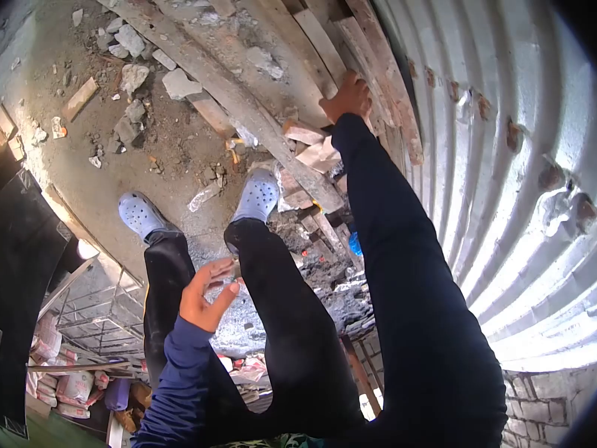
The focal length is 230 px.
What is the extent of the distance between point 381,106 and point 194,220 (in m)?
0.675

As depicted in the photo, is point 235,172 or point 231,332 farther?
point 231,332

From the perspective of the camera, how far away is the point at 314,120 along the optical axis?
586 mm

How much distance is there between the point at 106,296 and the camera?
779 millimetres

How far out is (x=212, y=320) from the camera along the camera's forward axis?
300 mm

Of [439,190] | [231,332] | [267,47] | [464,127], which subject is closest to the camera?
[464,127]

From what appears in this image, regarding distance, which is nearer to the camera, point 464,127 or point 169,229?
point 464,127

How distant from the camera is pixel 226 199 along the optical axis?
72.7 cm

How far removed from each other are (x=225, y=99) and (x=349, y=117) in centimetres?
29.7

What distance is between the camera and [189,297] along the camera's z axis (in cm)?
30.3

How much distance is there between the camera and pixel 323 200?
768mm

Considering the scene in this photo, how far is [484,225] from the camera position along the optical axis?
1.143 feet

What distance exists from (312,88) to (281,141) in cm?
16.8

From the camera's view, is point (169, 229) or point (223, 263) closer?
point (223, 263)

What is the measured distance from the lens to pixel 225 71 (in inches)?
17.40

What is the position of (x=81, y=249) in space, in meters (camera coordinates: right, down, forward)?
(-0.832, 0.093, 0.587)

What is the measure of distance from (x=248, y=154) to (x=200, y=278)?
0.444 meters

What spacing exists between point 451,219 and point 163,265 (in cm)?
79.2

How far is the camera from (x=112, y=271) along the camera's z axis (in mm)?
734

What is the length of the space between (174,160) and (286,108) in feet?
1.159

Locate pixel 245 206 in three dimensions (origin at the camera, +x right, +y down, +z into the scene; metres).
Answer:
(-0.164, -0.056, 0.698)

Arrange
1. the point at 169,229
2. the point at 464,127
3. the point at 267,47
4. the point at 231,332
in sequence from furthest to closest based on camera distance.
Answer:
the point at 231,332 > the point at 169,229 > the point at 267,47 > the point at 464,127

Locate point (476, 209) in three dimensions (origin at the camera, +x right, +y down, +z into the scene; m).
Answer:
(0.368, -0.031, 0.367)
